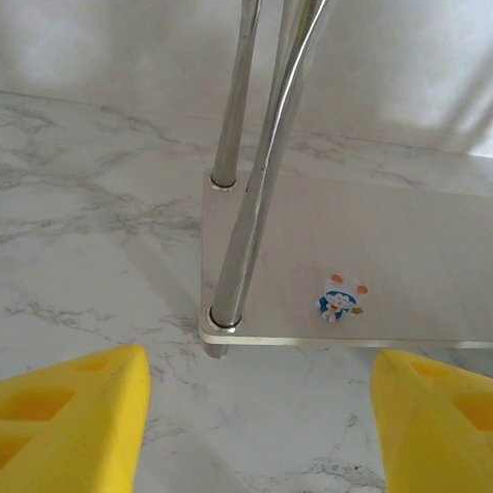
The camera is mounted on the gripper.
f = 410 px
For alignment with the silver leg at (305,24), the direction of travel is right.
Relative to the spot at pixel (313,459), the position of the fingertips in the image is higher.
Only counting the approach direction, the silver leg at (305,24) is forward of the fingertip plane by 10 cm.
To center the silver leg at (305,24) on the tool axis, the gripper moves 1 cm right and 7 cm up.
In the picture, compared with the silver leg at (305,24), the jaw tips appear lower.
